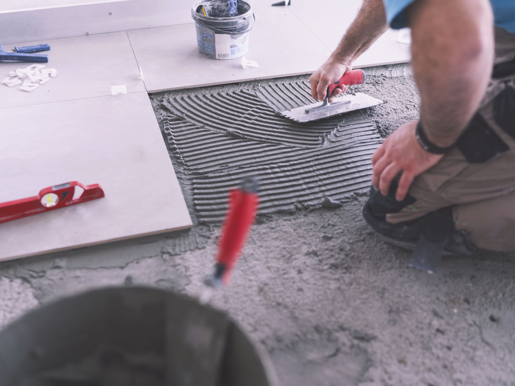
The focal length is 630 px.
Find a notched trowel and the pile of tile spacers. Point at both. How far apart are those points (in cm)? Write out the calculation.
Notched trowel: at (337, 104), depth ≈ 176.8 cm
Pile of tile spacers: at (31, 77), depth ≈ 188.5 cm
Offset across the image ≈ 91.1 cm
Depth offset = 188.5 − 176.8 = 11.7 cm
Distance = √(offset across the image² + depth offset²) = √(91.1² + 11.7²) = 91.8 cm
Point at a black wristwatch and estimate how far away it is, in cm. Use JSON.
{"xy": [427, 142], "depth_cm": 120.1}
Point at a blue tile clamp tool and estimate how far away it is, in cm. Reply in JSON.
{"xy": [15, 53], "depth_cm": 196.7}
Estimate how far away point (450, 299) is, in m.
1.29
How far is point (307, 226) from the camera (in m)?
1.43
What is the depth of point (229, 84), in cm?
191.2
